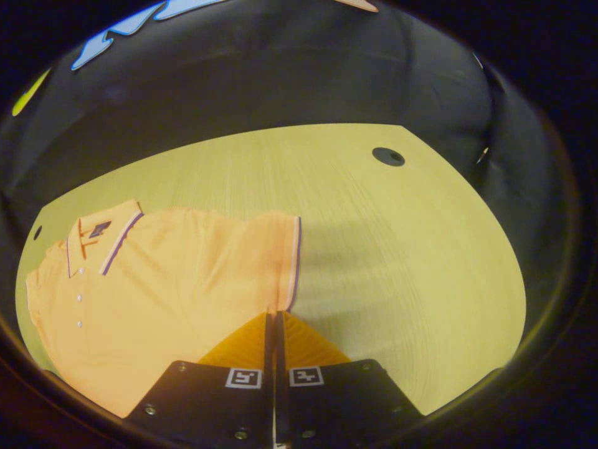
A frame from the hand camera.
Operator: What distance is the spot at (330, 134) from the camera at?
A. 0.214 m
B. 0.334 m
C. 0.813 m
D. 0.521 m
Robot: B
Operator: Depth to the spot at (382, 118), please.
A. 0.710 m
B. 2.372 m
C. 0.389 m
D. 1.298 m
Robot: C
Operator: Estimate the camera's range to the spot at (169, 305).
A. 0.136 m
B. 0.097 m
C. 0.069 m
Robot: A
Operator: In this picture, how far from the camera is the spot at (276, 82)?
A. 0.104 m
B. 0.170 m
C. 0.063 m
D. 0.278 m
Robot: D
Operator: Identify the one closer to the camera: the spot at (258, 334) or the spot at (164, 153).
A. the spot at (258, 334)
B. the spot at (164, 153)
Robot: A
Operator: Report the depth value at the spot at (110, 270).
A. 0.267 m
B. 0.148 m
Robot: B
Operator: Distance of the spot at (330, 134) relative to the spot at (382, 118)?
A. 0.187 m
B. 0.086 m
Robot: A
